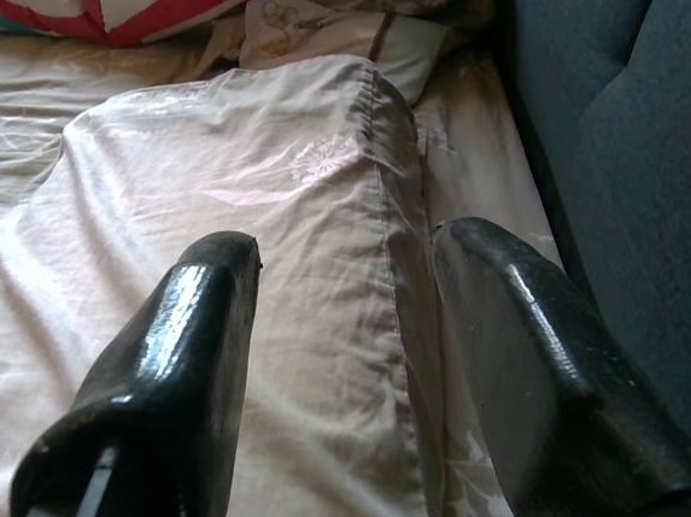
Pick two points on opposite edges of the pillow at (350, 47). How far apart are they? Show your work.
True size ≈ 27.3 cm
Endpoints: (246, 25), (433, 65)
Size in the image = sqrt((433 - 246)^2 + (65 - 25)^2) = 191 px
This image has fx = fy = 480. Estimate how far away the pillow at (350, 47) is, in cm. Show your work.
Depth = focal length * true size / size in the image = 480 * 27.3 / 191 = 68.6 cm
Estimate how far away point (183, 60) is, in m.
0.81
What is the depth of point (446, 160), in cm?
58.9
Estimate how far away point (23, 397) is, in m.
0.29
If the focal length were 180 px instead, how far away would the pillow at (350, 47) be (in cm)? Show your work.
Depth = focal length * true size / size in the image = 180 * 27.3 / 191 = 25.7 cm
